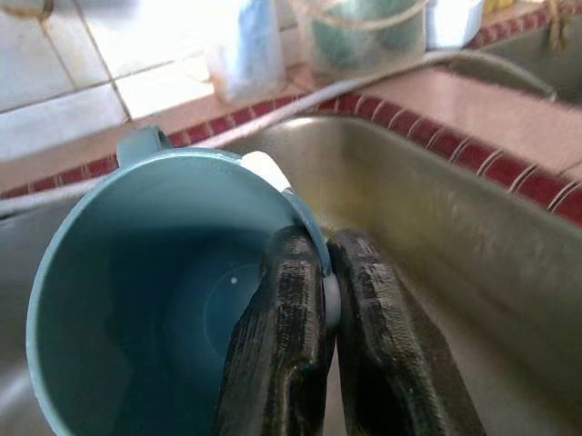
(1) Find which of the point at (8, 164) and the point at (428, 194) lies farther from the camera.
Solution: The point at (8, 164)
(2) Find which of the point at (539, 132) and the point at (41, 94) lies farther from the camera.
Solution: The point at (41, 94)
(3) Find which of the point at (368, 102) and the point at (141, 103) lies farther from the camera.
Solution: The point at (141, 103)
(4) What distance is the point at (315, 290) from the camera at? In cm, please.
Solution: Around 6.0 cm
